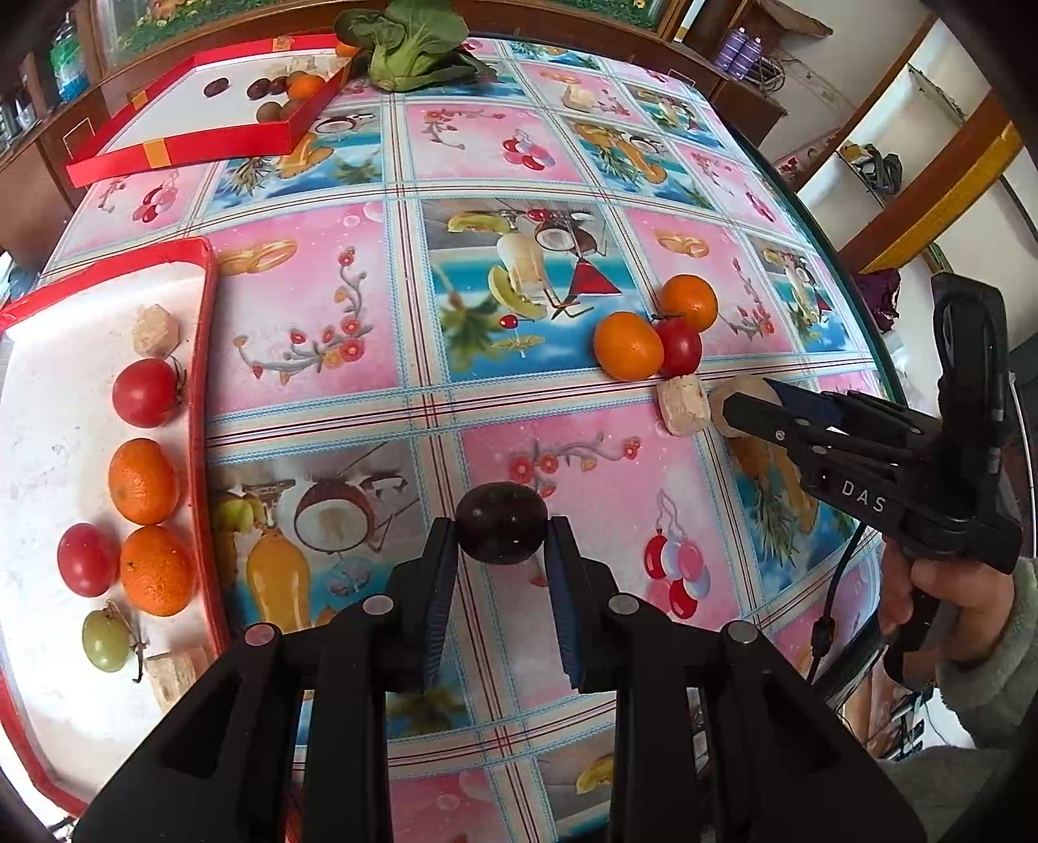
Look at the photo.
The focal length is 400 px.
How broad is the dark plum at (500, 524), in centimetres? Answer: 2.7 centimetres
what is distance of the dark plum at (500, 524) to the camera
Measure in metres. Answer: 0.109 metres
